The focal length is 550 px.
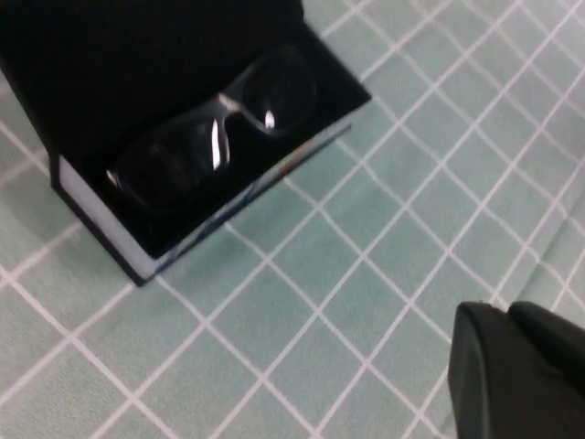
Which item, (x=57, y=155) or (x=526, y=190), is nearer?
(x=57, y=155)

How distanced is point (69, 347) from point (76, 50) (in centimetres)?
12.9

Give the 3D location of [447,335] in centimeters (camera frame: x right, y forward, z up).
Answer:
(8.8, 30.8, -6.0)

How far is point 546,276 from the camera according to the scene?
34.5cm

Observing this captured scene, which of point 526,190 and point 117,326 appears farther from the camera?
point 526,190

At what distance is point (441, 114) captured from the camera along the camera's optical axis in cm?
36.1

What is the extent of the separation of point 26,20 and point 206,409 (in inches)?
7.32

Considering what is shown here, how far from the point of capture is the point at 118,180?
0.794 ft

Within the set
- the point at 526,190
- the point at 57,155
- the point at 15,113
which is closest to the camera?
the point at 57,155

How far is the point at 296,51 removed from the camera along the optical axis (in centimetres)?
29.2

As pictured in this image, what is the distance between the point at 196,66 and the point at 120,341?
0.133 meters

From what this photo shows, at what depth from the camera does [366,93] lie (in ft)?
0.996

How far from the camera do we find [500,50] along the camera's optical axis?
402mm

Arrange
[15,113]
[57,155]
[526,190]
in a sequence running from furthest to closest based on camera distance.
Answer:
[526,190], [15,113], [57,155]

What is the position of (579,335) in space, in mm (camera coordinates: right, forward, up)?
(46, 88, -17)

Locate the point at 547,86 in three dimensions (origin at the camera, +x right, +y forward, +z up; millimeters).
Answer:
(188, 405, 103)

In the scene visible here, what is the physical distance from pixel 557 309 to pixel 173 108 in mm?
256

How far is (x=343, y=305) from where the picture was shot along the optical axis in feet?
0.958

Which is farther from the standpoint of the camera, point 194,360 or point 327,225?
point 327,225

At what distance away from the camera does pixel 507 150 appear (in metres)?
0.370

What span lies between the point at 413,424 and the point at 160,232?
16.1cm

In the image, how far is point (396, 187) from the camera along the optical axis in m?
0.329

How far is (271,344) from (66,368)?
9.3cm
